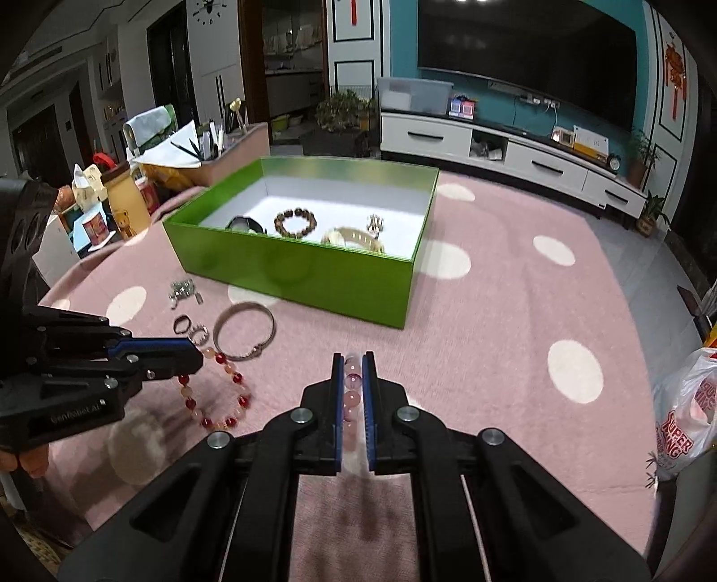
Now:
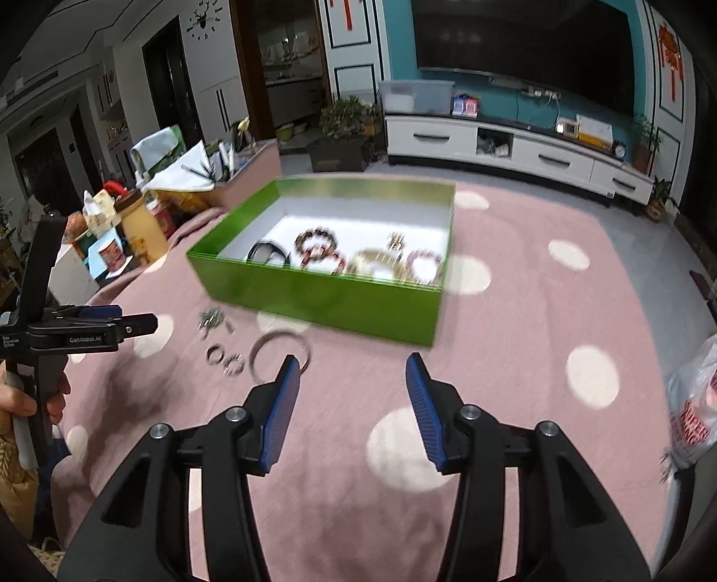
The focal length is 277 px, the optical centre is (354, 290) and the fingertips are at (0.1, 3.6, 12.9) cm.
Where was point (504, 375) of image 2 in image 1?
[481, 362]
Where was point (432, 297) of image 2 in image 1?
[404, 275]
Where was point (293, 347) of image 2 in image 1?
[259, 320]
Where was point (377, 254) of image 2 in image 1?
[354, 232]
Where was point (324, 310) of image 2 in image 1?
[294, 286]
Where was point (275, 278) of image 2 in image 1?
[246, 247]
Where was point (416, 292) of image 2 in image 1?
[386, 265]
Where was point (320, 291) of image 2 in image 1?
[290, 262]
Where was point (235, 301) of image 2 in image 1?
[207, 274]
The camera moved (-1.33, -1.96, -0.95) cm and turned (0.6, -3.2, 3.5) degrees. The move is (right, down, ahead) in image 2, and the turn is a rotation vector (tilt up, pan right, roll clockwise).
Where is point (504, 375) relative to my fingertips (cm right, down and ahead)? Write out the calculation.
Match in image 1: (481, 362)
Lens distortion: too large to triangulate
Estimated depth ≈ 20.9 cm
Right of the camera ≈ 13.2 cm
Down from the camera ≈ 7.5 cm
Offset = (right, down, depth) - fingertips = (13.2, 7.5, 20.9) - (0.1, 3.6, 12.9) = (13.1, 3.9, 8.0) cm
Between the fingers? no
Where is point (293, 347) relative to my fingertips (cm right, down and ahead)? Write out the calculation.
Match in image 1: (259, 320)
Lens distortion: small
With the camera's turn undone = (259, 320) rotated by (-0.6, 3.2, -3.5) degrees = (278, 328)
Disparity in y = 328 - 347 = -19 px
Pixels from centre = 328 - 290 = 38 px
Depth = (focal length × move down - pixels from centre × move ahead) / disparity = (277 × (-1.96) - 38 × (-0.95)) / (-19) = (-542.92 - (-36.1)) / (-19) = -506.82 / (-19) = 26.7 cm
Right of the camera ≈ -6.1 cm
Down from the camera ≈ 5.6 cm
Offset = (right, down, depth) - fingertips = (-6.1, 5.6, 26.7) - (0.1, 3.6, 12.9) = (-6.2, 2.0, 13.8) cm
Between the fingers? no
